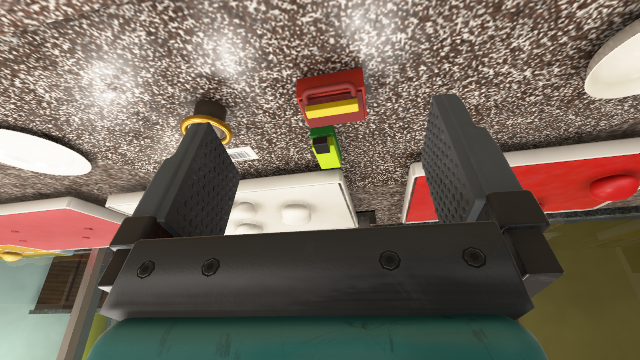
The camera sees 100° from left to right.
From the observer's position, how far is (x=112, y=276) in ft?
0.258

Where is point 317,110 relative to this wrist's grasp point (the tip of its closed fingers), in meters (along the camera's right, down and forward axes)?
(-0.005, -0.112, 0.384)

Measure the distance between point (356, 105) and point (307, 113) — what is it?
0.093 m

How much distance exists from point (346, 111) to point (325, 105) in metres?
0.041

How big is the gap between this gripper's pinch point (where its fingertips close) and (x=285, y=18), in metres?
0.385

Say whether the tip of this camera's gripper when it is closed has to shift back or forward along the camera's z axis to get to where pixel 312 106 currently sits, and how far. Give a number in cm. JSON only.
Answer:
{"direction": "forward", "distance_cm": 38.9}

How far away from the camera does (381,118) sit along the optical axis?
665 mm

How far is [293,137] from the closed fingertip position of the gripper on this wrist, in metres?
0.615

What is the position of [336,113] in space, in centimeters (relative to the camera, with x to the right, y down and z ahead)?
(3.2, -12.7, 52.2)

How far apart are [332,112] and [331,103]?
1.7 centimetres

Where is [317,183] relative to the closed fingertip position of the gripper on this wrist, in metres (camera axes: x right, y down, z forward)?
(-0.008, 0.029, 0.689)

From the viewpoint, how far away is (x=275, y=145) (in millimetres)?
768

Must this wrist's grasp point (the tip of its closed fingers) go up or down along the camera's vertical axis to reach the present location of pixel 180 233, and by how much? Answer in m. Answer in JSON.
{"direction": "down", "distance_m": 0.037}

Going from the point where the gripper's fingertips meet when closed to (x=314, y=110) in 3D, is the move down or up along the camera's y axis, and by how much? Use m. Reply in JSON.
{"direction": "up", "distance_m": 0.113}

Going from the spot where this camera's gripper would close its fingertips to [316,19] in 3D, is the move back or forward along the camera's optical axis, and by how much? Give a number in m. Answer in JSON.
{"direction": "forward", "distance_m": 0.302}

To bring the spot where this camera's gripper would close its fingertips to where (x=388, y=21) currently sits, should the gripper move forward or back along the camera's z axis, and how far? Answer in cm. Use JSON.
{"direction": "forward", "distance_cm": 30.7}

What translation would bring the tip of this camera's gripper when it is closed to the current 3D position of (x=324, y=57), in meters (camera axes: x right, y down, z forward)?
(0.008, -0.205, 0.368)

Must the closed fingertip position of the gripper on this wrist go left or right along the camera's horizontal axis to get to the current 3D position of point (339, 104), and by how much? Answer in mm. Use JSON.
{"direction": "right", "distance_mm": 36}

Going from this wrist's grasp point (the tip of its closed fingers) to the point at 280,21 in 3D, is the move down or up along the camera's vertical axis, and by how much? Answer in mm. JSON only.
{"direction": "up", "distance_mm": 234}

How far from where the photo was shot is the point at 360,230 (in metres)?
0.067
